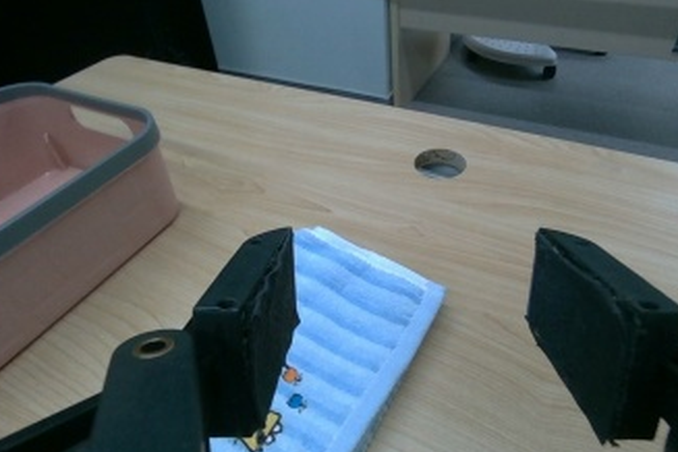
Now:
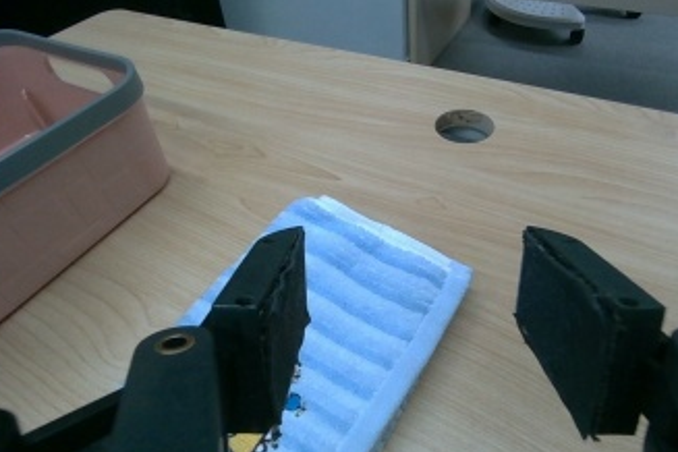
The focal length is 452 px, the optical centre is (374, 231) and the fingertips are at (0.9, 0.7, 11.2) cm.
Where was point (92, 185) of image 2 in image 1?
[114, 220]
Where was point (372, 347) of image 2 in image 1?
[361, 354]
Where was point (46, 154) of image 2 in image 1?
[78, 196]
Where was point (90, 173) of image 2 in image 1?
[113, 210]
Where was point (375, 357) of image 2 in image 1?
[364, 362]
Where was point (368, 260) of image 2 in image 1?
[357, 281]
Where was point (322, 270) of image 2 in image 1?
[318, 291]
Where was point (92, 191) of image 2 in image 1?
[114, 225]
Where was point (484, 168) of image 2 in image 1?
[456, 201]
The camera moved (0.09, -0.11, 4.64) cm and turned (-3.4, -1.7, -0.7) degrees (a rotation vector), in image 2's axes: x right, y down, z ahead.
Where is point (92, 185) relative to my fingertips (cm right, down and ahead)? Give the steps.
Same point in image 1: (114, 220)
Lens distortion: small
Corrected for the turn = (114, 220) rotated by (3.4, 1.7, 0.7) degrees = (131, 190)
Shift in x = 131 - 92 = 39 px
Pixels from centre = 131 - 374 = -243 px
Depth = (focal length * move right - pixels from centre * move ahead) / shift = (452 * 0.09 - (-243) * 4.64) / 39 = (40.68 - (-1127.52)) / 39 = 1168.2 / 39 = 30.0 cm
Right of the camera ≈ -18.9 cm
Down from the camera ≈ -3.1 cm
Offset = (right, down, depth) - fingertips = (-18.9, -3.1, 30.0) - (0.9, 0.7, 11.2) = (-19.8, -3.8, 18.8) cm
Would the fingertips close on that exact spot? no
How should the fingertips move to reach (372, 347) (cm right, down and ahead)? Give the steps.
Same point in image 1: (361, 354)
Lens distortion: small
Corrected for the turn = (361, 354) rotated by (3.4, 1.7, 0.7) degrees = (373, 325)
Shift in y = 325 - 347 = -22 px
Pixels from centre = 325 - 231 = 94 px
Depth = (focal length * move down - pixels from centre * move ahead) / shift = (452 * (-0.11) - 94 * 4.64) / (-22) = (-49.72 - 436.16) / (-22) = -485.88 / (-22) = 22.1 cm
Right of the camera = (x - centre x) * depth / focal length = (372 - 374) * 22.1 / 452 = -0.1 cm
Down from the camera = (y - centre y) * depth / focal length = (347 - 231) * 22.1 / 452 = 5.7 cm
Offset = (right, down, depth) - fingertips = (-0.1, 5.7, 22.1) - (0.9, 0.7, 11.2) = (-1.0, 5.0, 10.9) cm
Would the fingertips close on that exact spot? no
